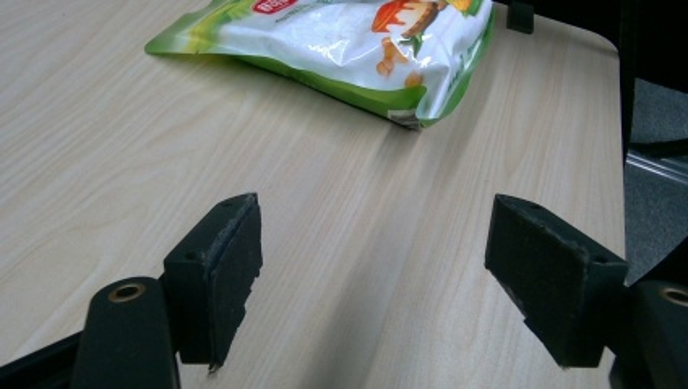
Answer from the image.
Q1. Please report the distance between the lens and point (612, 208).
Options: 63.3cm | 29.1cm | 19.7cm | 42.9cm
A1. 19.7cm

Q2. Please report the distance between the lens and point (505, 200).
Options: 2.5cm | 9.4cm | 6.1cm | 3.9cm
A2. 9.4cm

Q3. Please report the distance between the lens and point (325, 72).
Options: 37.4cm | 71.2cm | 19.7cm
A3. 19.7cm

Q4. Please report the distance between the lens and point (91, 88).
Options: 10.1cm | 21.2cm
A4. 21.2cm

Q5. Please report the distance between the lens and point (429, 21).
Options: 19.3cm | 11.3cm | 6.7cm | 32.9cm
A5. 19.3cm

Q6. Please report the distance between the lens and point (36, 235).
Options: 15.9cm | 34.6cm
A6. 15.9cm

